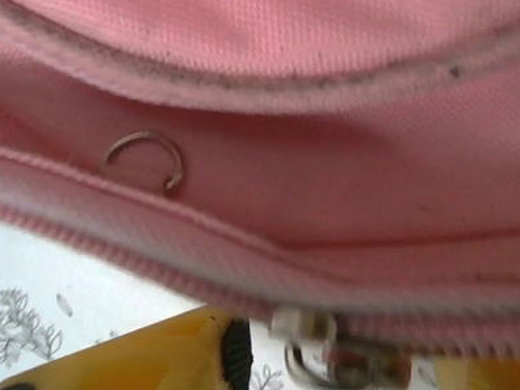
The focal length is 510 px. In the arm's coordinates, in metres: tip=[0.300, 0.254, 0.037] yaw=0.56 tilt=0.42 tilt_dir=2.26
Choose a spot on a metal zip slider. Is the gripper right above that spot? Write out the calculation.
Metal zip slider: at (310, 326)
Going straight down, the gripper lands at: (339, 323)
Offset right in the image ≈ -0.005 m
Offset up in the image ≈ 0.004 m
Image right, in the arm's axes = (cos(yaw), sin(yaw)) = (cos(0.56), sin(0.56)) = (0.847, 0.531)
Image up, in the arm's axes = (-sin(yaw), cos(yaw)) = (-0.531, 0.847)
Move = offset right * image right + offset up * image up = -0.005 * (0.847, 0.531) + 0.004 * (-0.531, 0.847) = (-0.006, 0.001) m
Goal = tip + move = (0.300, 0.254) + (-0.006, 0.001) = (0.294, 0.255) m
Length of the move = sqrt((-0.006)^2 + 0.001^2) = 0.006 m
Lined up (within 0.02 m)? 0.006 < 0.02, so yes
